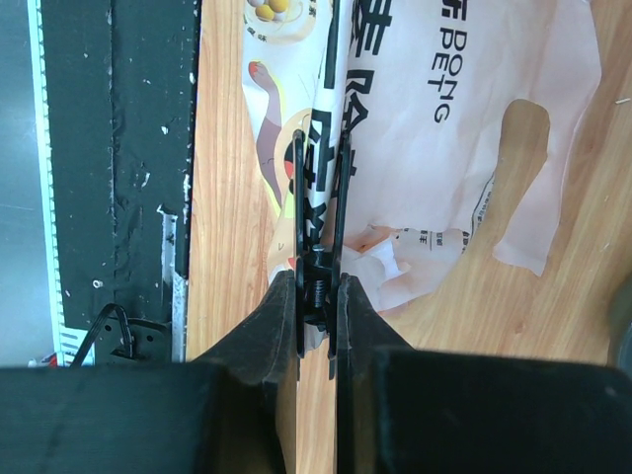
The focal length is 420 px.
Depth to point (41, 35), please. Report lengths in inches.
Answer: 12.0 inches
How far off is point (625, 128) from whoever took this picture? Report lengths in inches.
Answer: 10.2 inches
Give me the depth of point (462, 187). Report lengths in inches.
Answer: 7.3 inches
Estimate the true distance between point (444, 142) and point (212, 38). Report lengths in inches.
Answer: 7.8 inches
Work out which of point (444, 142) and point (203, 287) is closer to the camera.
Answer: point (444, 142)
